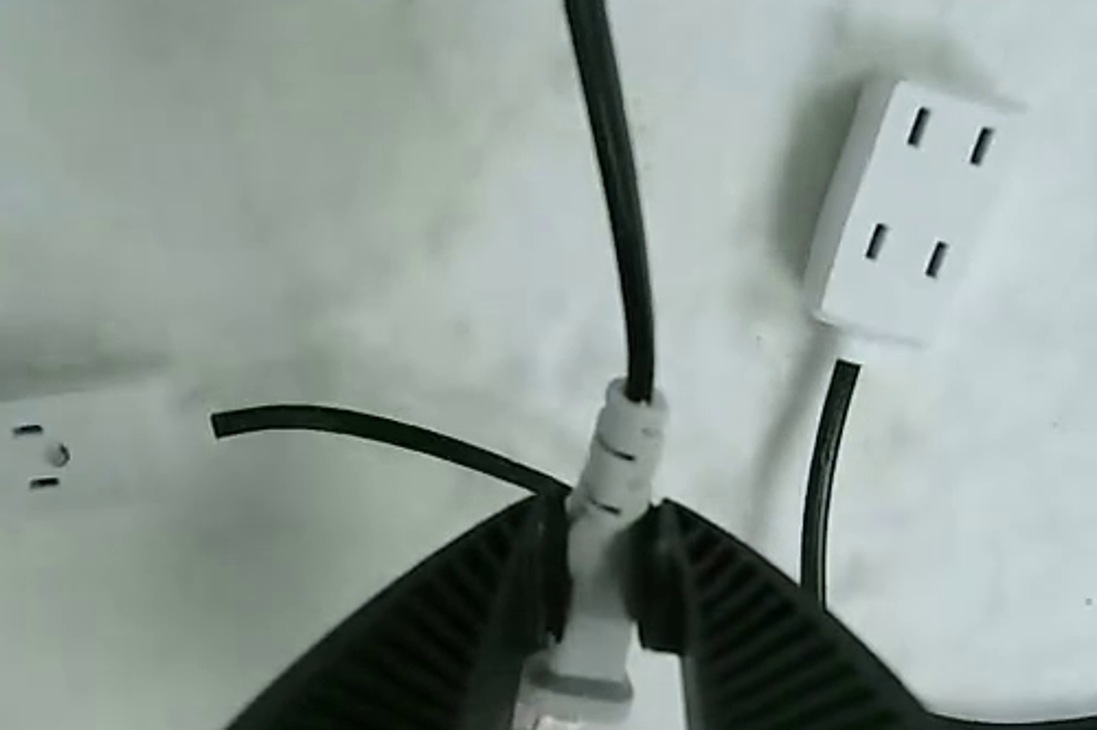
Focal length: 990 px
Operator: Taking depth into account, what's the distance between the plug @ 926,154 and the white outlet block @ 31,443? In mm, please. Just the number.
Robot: 190
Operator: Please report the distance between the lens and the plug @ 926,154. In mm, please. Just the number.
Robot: 179
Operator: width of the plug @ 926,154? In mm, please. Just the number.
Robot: 29
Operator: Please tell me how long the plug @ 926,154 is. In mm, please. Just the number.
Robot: 47
